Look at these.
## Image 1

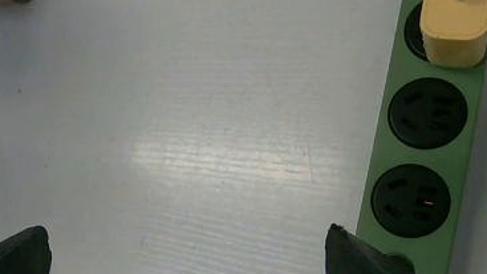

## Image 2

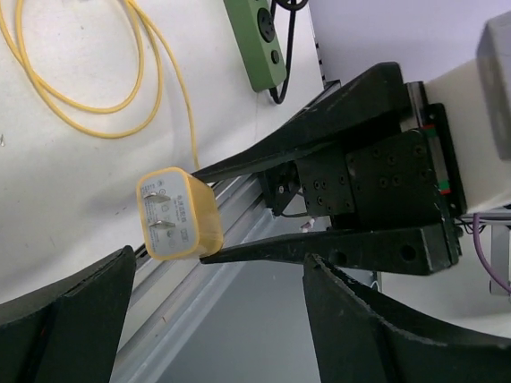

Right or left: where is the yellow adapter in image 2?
left

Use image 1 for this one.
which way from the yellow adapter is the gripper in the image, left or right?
left

